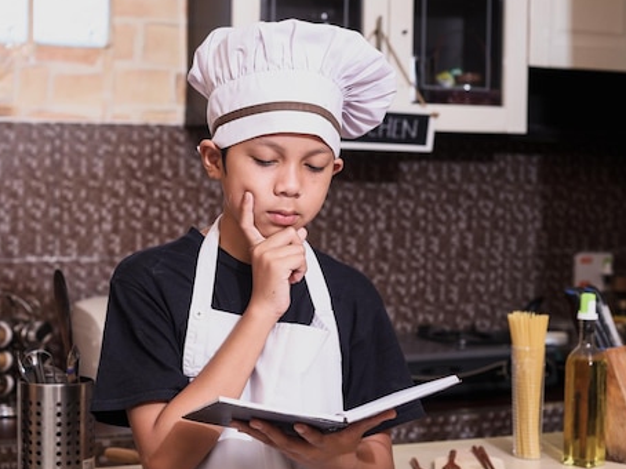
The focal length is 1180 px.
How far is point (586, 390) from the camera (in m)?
2.088
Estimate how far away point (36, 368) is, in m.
1.875
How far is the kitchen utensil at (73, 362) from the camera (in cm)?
193.9
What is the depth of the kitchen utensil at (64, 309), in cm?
216.6
